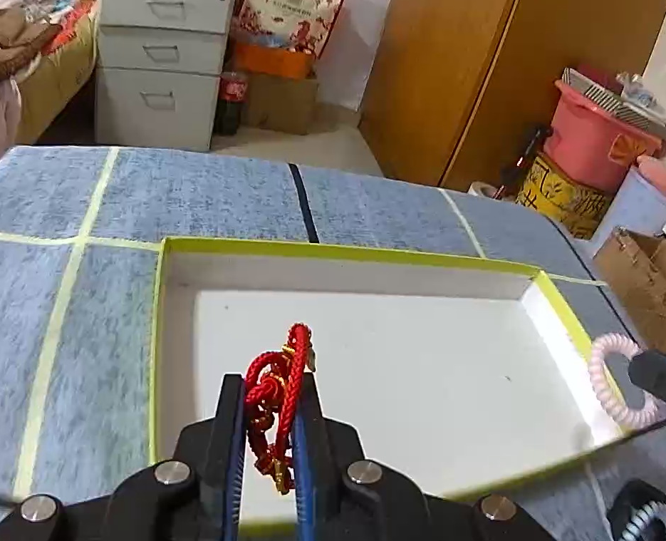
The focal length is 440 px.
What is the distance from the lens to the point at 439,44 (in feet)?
3.81

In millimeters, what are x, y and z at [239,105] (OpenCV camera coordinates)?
(-310, -572, 1420)

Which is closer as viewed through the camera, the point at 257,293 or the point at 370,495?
the point at 370,495

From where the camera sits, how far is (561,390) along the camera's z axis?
27.2cm

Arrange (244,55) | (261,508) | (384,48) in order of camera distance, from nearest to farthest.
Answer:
(261,508) → (244,55) → (384,48)

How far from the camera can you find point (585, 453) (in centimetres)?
19.4

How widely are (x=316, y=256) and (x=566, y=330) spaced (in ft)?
0.64

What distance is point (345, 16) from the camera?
152.8cm

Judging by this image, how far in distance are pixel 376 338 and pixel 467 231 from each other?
0.18 m

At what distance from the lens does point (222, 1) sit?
1.01 m

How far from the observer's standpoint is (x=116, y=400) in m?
0.18

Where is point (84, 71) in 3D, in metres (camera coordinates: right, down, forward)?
(-0.659, -0.555, 0.969)

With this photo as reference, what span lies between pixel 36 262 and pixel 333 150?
1.47m

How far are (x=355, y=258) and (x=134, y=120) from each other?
1.20 metres

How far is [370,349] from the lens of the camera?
0.813 feet

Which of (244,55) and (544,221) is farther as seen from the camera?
(244,55)

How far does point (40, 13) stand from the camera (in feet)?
2.99
